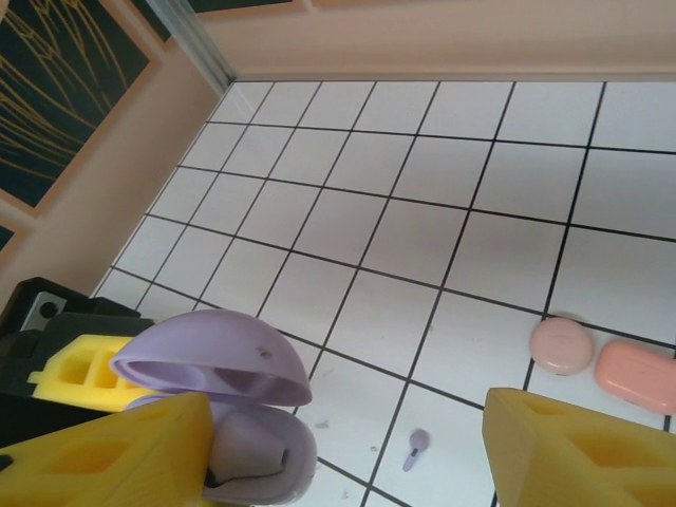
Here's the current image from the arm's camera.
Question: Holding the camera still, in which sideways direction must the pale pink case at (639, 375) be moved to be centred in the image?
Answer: left

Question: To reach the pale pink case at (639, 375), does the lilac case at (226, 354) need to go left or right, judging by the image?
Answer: right

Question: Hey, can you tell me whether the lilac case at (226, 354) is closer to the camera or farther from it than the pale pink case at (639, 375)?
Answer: closer

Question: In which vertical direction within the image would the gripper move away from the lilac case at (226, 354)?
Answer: down

